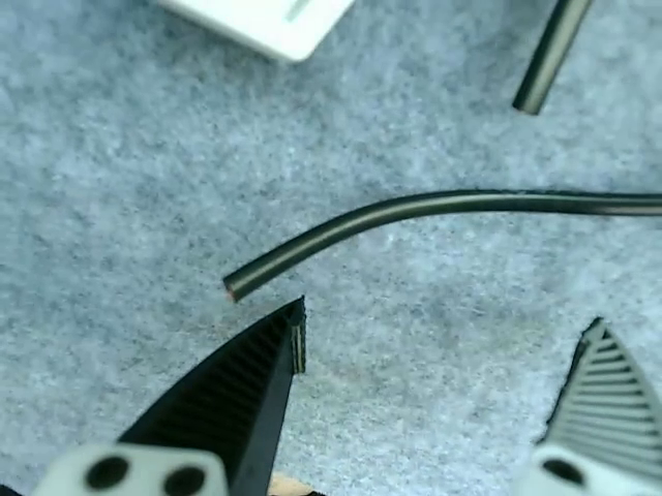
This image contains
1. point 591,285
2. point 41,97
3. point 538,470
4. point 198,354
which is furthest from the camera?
point 198,354

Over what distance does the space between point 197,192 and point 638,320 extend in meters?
0.116

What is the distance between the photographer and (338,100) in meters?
0.089

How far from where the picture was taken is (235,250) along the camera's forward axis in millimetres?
116

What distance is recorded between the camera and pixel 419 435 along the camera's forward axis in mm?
166

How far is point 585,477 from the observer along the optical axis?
68 mm

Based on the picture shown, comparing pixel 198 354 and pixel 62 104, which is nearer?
pixel 62 104

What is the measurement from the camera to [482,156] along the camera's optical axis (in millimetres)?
95

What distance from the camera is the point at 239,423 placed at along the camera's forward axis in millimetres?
87

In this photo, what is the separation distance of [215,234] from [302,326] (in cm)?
3.2

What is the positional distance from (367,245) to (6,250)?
0.093m

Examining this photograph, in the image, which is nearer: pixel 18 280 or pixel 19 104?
pixel 19 104

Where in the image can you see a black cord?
(415, 207)

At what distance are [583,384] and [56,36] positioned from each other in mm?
119

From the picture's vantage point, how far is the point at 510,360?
13.6 cm

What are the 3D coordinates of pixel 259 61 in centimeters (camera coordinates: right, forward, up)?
(-1.3, 8.6, 3.4)

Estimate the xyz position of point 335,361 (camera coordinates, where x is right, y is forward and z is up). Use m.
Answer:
(0.001, 0.141, -0.035)

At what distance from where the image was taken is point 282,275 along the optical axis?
12.0cm
